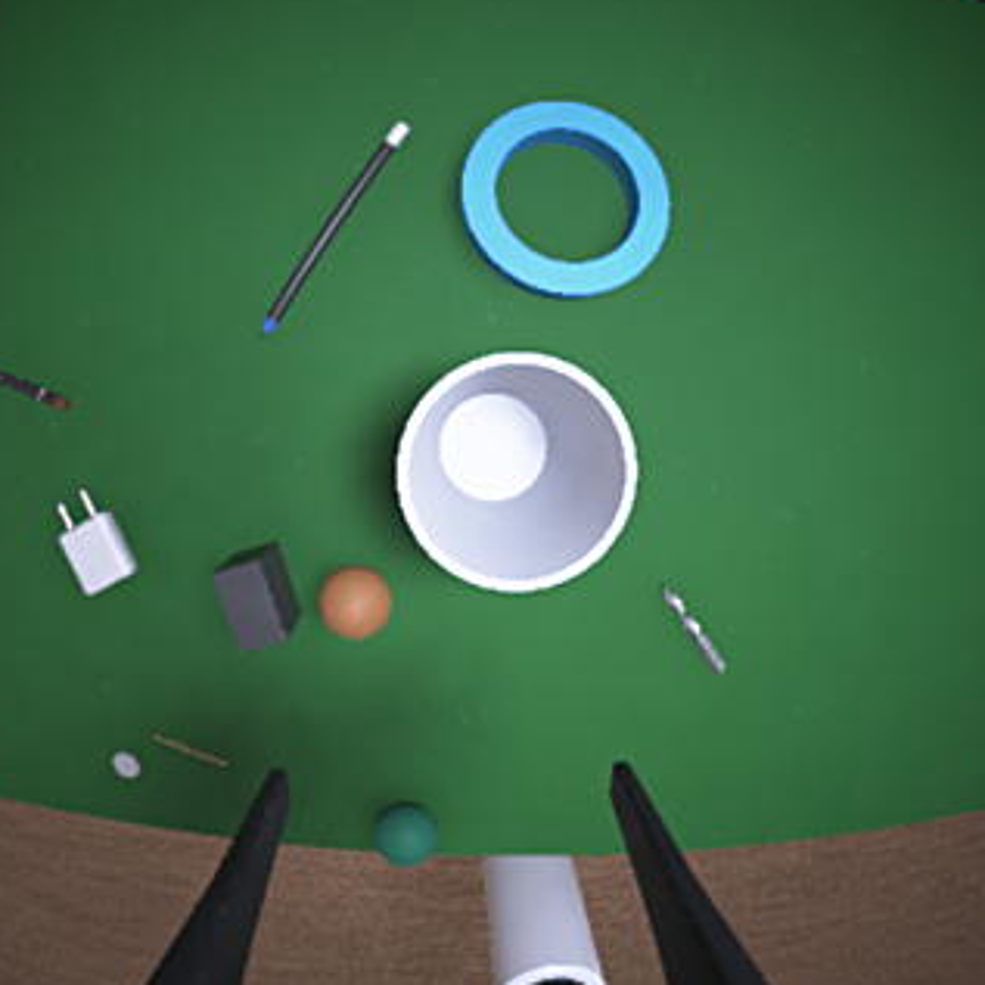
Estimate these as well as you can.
The hand is nearer to either the roll of tape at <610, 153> or the charger, and that one is the charger.
Measured against the pen at <334, 225> and the ball at <405, 834>, the gripper tips sit closer to the ball.
The cup sits 21 cm from the gripper's fingertips.
The side offset from the fingertips to the ball at <355, 601> works out to 5 cm left.
The straight-line distance between the gripper tips and the block is 18 cm.
